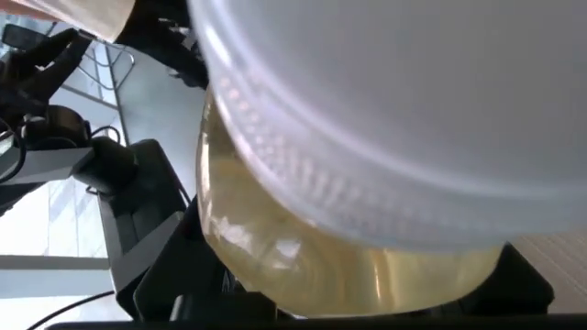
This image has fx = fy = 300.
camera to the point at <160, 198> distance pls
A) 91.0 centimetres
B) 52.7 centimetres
B) 52.7 centimetres
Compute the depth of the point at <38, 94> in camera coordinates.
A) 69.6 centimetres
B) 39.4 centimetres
B) 39.4 centimetres
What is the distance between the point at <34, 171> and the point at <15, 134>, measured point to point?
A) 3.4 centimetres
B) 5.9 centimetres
B) 5.9 centimetres
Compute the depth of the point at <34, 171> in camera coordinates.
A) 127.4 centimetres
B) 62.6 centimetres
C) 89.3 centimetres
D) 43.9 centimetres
D) 43.9 centimetres
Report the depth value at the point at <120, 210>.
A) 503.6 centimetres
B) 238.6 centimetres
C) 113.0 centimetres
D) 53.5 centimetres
D) 53.5 centimetres
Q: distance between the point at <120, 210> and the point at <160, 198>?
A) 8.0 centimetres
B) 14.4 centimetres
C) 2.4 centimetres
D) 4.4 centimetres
A) 8.0 centimetres
